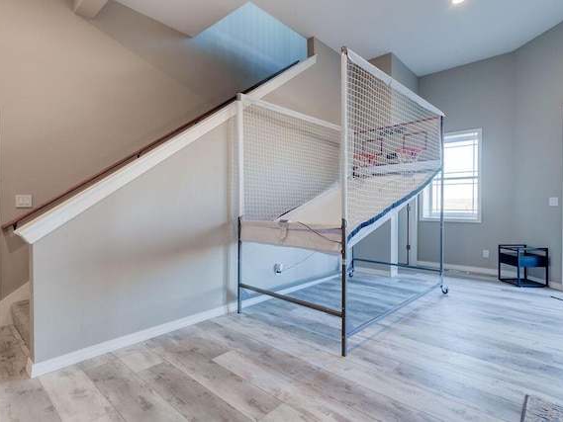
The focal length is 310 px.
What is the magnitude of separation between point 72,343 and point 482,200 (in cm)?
564

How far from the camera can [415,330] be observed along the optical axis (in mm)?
2686

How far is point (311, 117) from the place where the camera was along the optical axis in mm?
4058

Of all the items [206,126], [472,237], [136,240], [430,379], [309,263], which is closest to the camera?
[430,379]

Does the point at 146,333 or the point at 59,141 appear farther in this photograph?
the point at 59,141

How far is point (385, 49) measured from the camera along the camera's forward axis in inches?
185

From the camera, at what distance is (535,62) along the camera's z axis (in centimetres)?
439

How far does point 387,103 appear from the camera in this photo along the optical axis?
14.4 ft

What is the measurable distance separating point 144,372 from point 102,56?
10.4ft

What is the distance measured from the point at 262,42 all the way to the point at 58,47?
3000 millimetres

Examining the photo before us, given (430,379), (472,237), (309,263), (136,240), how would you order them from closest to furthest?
(430,379), (136,240), (309,263), (472,237)

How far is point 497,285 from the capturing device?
14.0ft

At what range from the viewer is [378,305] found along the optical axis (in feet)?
10.9

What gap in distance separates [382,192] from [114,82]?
315 cm

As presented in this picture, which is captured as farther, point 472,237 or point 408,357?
point 472,237

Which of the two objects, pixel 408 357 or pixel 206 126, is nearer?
pixel 408 357

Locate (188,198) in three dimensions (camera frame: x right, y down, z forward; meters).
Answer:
(-0.84, -0.12, 2.74)

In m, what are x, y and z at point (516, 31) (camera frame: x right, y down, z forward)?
(3.15, -2.41, 4.20)

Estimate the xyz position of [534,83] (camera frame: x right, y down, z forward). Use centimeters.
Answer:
(356, -180, 442)

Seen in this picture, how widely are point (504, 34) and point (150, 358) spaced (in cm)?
567

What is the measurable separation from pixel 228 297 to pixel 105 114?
2.39 meters

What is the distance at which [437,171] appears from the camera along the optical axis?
389 centimetres

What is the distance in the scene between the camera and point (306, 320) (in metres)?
2.92
